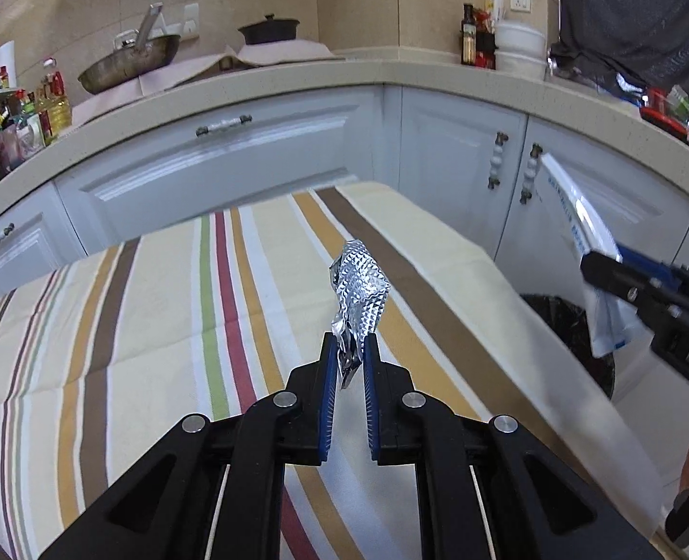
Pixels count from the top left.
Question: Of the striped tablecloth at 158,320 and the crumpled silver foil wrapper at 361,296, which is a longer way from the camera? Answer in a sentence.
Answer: It's the striped tablecloth.

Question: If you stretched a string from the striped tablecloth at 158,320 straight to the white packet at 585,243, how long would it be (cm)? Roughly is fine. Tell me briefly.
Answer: Somewhere around 32 centimetres.

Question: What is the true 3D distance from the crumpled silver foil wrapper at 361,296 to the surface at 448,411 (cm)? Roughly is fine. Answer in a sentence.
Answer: My estimate is 7 centimetres.

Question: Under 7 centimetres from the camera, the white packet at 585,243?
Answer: No

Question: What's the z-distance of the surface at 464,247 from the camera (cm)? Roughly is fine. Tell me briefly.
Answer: 29 centimetres from the camera.

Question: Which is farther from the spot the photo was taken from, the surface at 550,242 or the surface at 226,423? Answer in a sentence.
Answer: The surface at 550,242 is further away.

